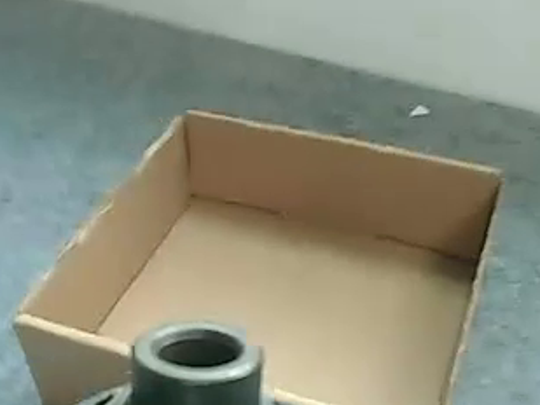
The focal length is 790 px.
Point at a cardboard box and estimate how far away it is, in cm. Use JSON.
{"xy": [332, 245], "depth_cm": 38.4}
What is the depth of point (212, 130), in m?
0.381
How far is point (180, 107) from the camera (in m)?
0.487
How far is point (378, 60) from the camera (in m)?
0.504
